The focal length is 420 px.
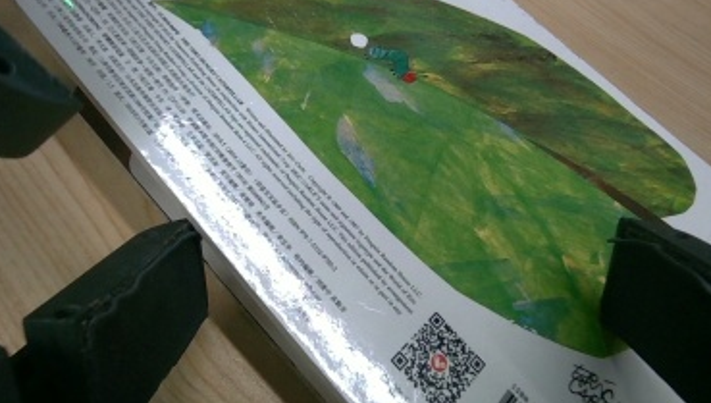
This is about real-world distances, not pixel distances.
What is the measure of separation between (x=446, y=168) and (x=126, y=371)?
7.2 centimetres

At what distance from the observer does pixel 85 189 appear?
11.7 centimetres

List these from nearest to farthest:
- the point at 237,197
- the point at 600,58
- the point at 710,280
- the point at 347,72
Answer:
the point at 710,280
the point at 237,197
the point at 347,72
the point at 600,58

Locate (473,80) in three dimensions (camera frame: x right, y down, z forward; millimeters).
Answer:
(32, -33, 113)

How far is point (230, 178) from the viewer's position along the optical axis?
84mm

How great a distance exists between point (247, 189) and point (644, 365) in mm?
88

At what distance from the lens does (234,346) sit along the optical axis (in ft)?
0.326

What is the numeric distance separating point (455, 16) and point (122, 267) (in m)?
0.114

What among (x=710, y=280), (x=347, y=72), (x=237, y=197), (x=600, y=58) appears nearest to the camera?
(x=710, y=280)

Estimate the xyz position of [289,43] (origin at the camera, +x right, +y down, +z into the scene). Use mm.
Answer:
(-16, -39, 104)

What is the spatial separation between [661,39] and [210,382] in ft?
0.779

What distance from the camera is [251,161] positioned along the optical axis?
0.086 m

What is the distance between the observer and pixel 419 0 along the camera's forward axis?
129 millimetres

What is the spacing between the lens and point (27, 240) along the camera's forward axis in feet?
0.352

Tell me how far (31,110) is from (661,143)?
0.156m

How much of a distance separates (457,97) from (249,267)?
0.067m

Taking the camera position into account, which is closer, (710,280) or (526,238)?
(710,280)

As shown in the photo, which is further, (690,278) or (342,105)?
(342,105)

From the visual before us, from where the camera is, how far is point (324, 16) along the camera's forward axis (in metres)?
0.111

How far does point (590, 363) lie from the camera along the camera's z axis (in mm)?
80

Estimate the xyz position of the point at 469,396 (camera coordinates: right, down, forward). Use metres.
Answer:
(0.020, 0.034, 0.072)

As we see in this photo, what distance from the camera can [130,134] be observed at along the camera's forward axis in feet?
0.277

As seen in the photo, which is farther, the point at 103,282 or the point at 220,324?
the point at 220,324
